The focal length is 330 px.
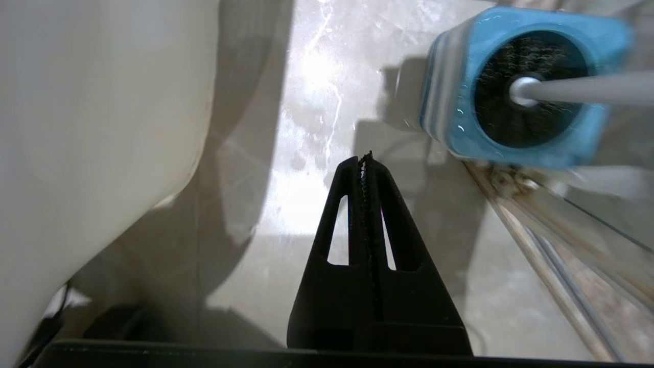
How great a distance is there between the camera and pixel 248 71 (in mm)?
384

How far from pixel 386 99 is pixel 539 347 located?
409 mm

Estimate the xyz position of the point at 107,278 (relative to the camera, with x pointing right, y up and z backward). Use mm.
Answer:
(-330, -141, -487)

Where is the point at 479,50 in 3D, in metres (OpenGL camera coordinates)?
(0.102, 0.090, -0.220)

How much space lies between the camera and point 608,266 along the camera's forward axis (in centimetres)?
21.5

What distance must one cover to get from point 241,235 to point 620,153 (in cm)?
39.8

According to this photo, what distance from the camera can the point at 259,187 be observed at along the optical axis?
1.384 feet

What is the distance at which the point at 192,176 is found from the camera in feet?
1.387

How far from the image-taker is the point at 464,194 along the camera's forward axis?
405 millimetres

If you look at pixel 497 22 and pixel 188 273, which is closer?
pixel 497 22

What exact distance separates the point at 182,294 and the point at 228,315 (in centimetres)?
7.5

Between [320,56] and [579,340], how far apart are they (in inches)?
20.18

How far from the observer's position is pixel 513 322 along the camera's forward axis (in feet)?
1.477

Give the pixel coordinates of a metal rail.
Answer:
(536, 240)

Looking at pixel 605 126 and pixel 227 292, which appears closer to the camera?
pixel 605 126

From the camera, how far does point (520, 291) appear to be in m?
0.436

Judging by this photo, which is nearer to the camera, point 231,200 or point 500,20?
point 500,20

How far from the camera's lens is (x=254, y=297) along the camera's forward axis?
1.556ft
